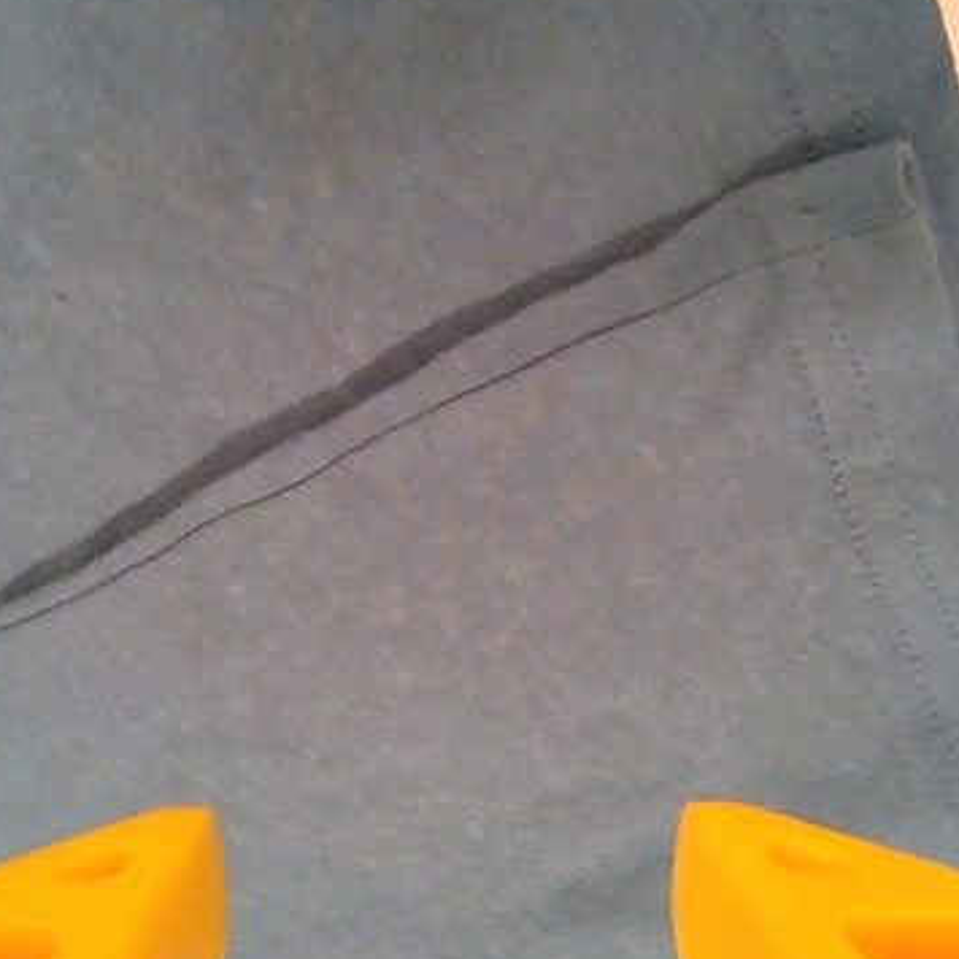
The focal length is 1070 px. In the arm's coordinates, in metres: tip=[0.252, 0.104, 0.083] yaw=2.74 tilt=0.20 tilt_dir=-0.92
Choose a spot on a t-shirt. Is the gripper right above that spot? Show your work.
T-shirt: pixel (249, 214)
Where the gripper would land: (525, 523)
Offset right in the picture ~ -0.040 m
Offset up in the picture ~ 0.046 m
Picture right, in the arm's axes = (cos(yaw), sin(yaw)) = (cos(2.74), sin(2.74)) = (-0.920, 0.391)
Picture up, in the arm's axes = (-sin(yaw), cos(yaw)) = (-0.391, -0.920)
Move = offset right * picture right + offset up * picture up = -0.040 * (-0.920, 0.391) + 0.046 * (-0.391, -0.920) = (0.019, -0.058) m
Goal = tip + move = (0.252, 0.104) + (0.019, -0.058) = (0.271, 0.046) m
Distance to move = sqrt(0.019**2 + (-0.058)**2) = 0.061 m
Lined up (within 0.02 m)? 0.061 >= 0.02, so no
